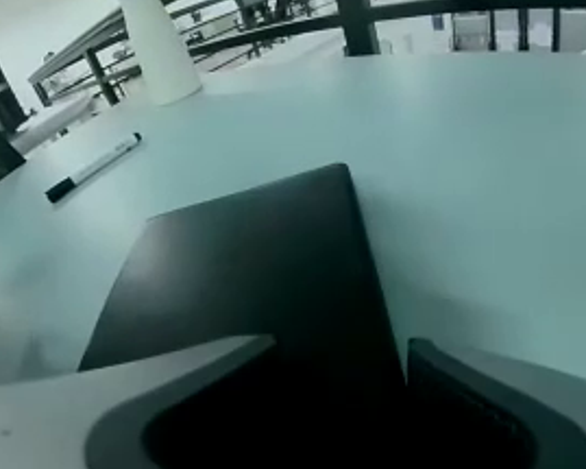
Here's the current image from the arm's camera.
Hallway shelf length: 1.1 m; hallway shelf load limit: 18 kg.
Prompt: From where this photo was taken, how far away is the dark cover @ x=249, y=269?
Response: About 147 mm.

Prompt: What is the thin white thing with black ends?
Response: marker

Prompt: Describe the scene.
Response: A gripper reaches toward a flat, dark, book-like object on a pale bluish table. A white marker with black ends lies to the left, and a white cylinder stands behind it. Dark rails or frames and a bright room are visible in the background.

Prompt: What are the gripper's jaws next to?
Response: a flat black object

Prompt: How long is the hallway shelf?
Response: 1.1 m

